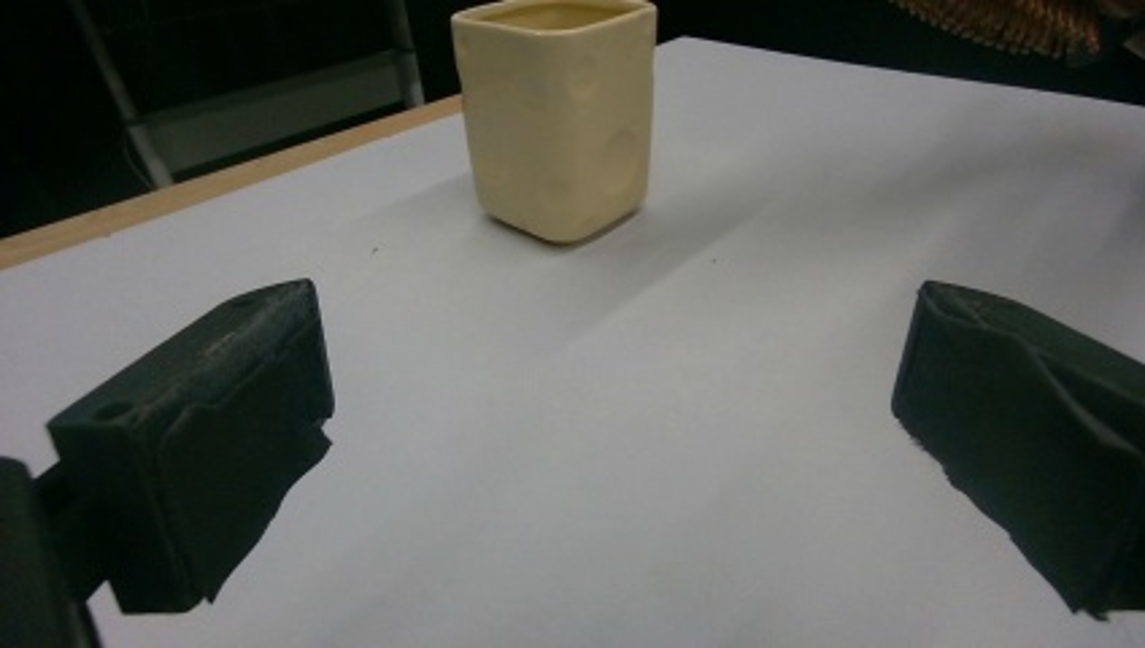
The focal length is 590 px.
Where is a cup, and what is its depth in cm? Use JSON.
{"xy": [557, 114], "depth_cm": 27.0}
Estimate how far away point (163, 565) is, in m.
0.06
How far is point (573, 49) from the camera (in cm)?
25.4
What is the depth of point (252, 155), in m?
1.58
